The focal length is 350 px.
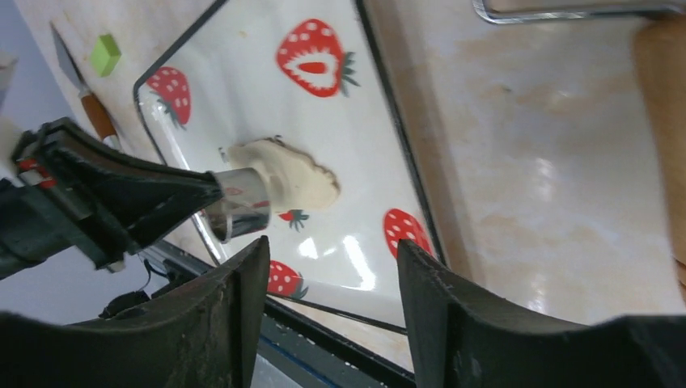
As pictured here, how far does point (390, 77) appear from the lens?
0.636ft

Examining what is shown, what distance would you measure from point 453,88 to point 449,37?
0.024 m

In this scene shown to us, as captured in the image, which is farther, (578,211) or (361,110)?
(361,110)

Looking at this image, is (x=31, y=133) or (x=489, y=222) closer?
(x=489, y=222)

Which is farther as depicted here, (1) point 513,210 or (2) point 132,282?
(2) point 132,282

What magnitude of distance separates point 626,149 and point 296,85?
0.188 metres

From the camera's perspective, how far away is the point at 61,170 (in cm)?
21.5

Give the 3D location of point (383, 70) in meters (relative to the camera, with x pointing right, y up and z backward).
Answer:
(0.020, 0.064, -0.176)

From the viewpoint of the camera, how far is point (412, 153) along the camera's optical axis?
0.620ft

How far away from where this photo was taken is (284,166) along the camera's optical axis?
0.284 metres

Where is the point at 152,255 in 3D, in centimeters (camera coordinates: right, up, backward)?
(-39.8, -12.4, -72.5)

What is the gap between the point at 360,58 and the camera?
199 millimetres

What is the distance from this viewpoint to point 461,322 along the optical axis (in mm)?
72

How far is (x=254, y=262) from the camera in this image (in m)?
0.117

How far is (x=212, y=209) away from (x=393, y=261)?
15.4cm

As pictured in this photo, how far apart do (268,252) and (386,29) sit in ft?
0.424

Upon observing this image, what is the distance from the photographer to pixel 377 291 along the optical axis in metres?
0.285

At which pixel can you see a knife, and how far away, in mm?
(81, 89), 550 mm
